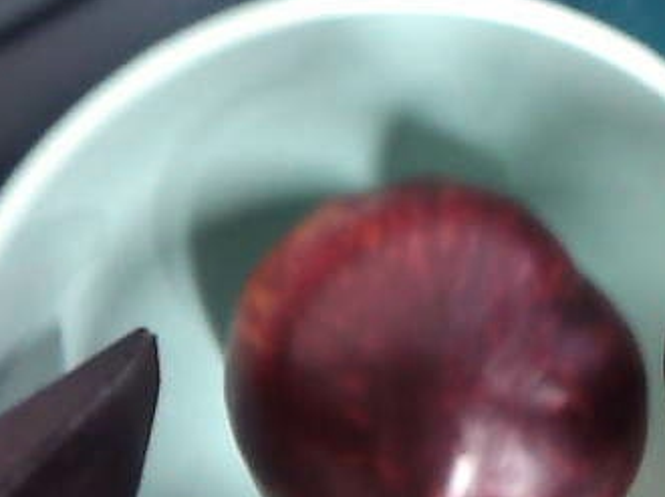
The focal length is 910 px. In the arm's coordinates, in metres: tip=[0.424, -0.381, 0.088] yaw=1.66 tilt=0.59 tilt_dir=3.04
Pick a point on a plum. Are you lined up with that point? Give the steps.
Plum: at (440, 415)
Spot straight below the gripper: (423, 349)
Offset right in the picture ≈ 0.001 m
Offset up in the picture ≈ -0.008 m
Picture right, in the arm's axes = (cos(yaw), sin(yaw)) = (cos(1.66), sin(1.66)) = (-0.089, 0.996)
Picture up, in the arm's axes = (-sin(yaw), cos(yaw)) = (-0.996, -0.089)
Move = offset right · picture right + offset up · picture up = 0.001 · (-0.089, 0.996) + (-0.008) · (-0.996, -0.089) = (0.008, 0.002) m
Goal = tip + move = (0.424, -0.381) + (0.008, 0.002) = (0.432, -0.379) m
Distance to move = √(0.008² + 0.002²) = 0.008 m
Lined up (within 0.02 m)? 0.008 < 0.02, so yes
